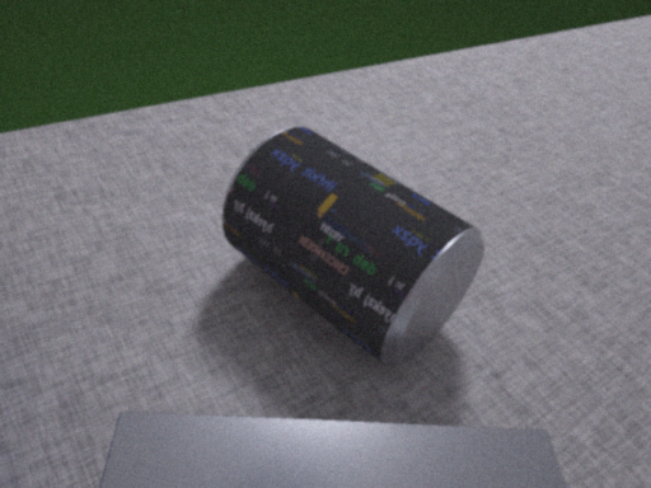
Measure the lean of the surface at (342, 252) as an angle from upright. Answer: Approximately 38 deg
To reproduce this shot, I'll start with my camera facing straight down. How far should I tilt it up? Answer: Approximately 48 deg
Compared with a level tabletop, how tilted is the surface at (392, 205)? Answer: Approximately 5 deg
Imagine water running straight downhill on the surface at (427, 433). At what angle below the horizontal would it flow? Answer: Approximately 0 deg
